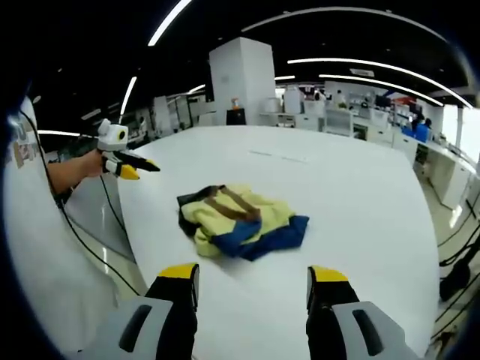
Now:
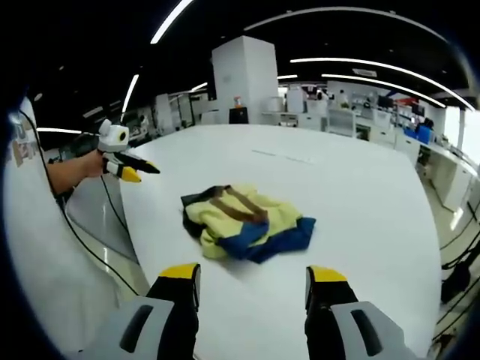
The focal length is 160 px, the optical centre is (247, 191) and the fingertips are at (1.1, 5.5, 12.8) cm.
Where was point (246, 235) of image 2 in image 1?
[238, 233]
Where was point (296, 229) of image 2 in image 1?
[289, 227]
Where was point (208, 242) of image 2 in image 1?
[201, 240]
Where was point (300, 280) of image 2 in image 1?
[293, 277]
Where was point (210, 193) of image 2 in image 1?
[205, 192]
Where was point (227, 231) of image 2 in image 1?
[220, 229]
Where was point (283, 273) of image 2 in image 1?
[277, 271]
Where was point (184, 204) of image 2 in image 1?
[180, 204]
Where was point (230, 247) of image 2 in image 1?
[223, 245]
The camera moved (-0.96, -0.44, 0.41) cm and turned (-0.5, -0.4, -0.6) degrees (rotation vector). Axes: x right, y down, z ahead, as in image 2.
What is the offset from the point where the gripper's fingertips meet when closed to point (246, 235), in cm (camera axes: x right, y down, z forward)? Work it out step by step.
Same point in image 1: (238, 233)
Lens distortion: small
Corrected for the turn = (238, 233) rotated by (0.5, 0.4, 0.6) degrees = (239, 231)
Disparity in x = 239 − 246 = -7 px, too small to triangulate
Depth by eye ≈ 23.4 cm
Right of the camera ≈ -0.1 cm
Down from the camera ≈ 6.7 cm
From the fingertips = (right, down, depth) − fingertips = (-0.1, 6.7, 23.4) − (1.1, 5.5, 12.8) = (-1.2, 1.2, 10.6) cm
Between the fingers? no
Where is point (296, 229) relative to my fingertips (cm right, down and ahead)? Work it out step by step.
Same point in image 1: (289, 227)
Lens distortion: small
Corrected for the turn = (289, 227) rotated by (0.5, 0.4, 0.6) degrees = (290, 226)
Disparity in x = 290 − 296 = -6 px, too small to triangulate
Depth by eye ≈ 26.0 cm
Right of the camera ≈ 8.5 cm
Down from the camera ≈ 6.4 cm
From the fingertips = (right, down, depth) − fingertips = (8.5, 6.4, 26.0) − (1.1, 5.5, 12.8) = (7.4, 0.9, 13.2) cm
Between the fingers? no
